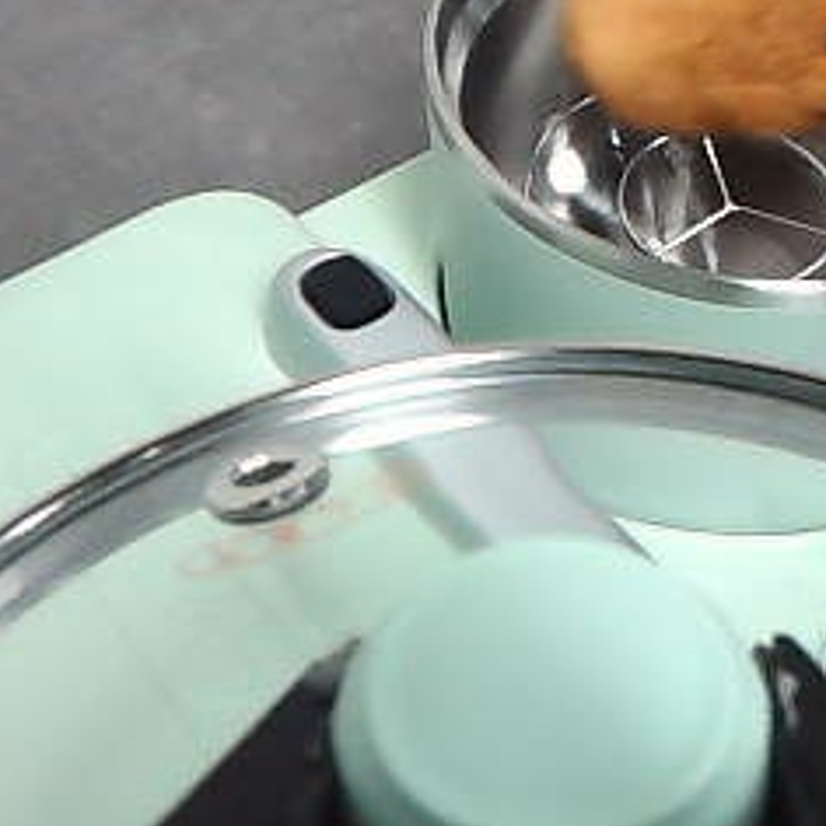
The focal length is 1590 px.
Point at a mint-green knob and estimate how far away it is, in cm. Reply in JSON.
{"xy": [547, 719], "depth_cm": 10.4}
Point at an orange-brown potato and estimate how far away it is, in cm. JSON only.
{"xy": [705, 12], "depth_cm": 36.6}
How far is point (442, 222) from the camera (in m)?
0.391
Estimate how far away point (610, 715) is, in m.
0.104
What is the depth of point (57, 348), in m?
0.384
